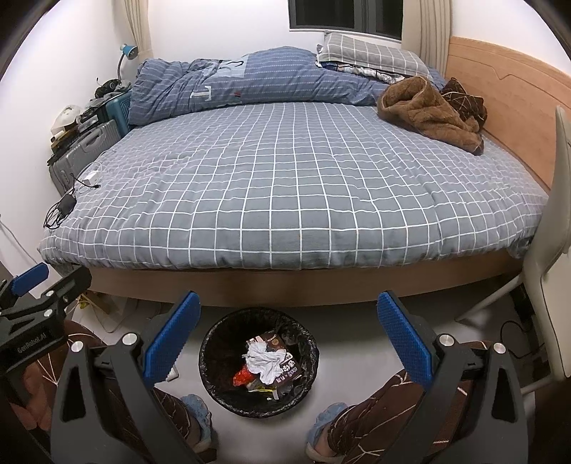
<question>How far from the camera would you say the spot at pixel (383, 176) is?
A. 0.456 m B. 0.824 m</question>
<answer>A. 0.456 m</answer>
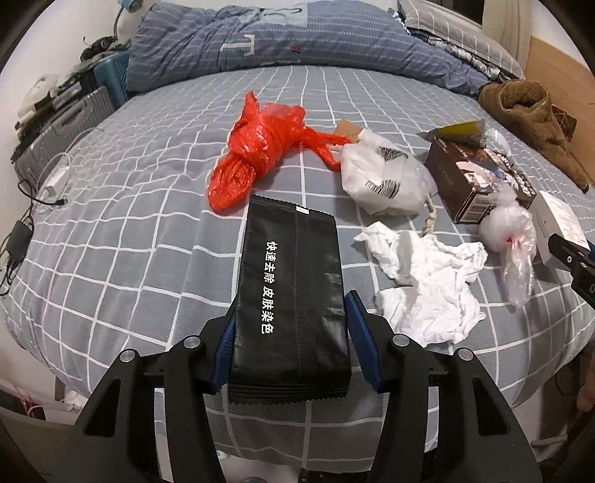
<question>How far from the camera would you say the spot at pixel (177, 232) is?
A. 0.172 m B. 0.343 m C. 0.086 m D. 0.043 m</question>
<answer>A. 0.172 m</answer>
